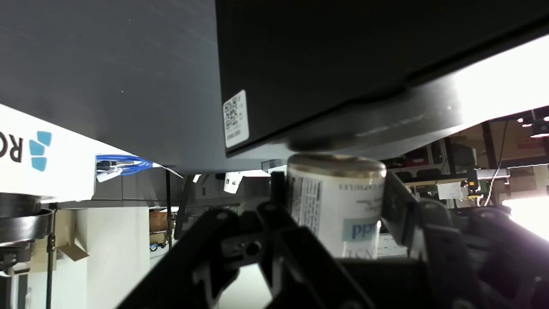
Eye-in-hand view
The estimated depth of the point at (172, 130) from the camera is 19 inches.
The estimated depth of the point at (140, 230) from the camera is 104 inches.
The estimated depth of the point at (69, 212) from the camera is 78 inches.
The estimated depth of the point at (358, 175) from the camera is 5 inches.
The estimated depth of the point at (436, 40) from the camera is 3 inches.
